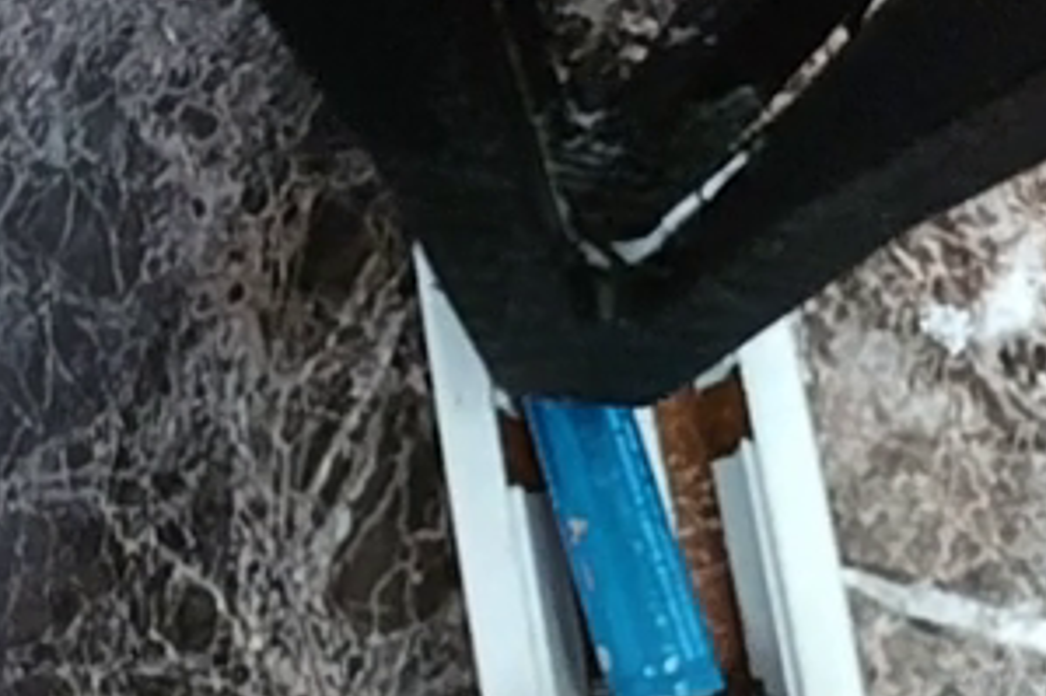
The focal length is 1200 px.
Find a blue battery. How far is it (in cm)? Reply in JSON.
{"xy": [627, 571], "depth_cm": 10.7}
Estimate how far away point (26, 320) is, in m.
0.143
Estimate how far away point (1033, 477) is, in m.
0.128
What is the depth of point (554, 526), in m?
0.114
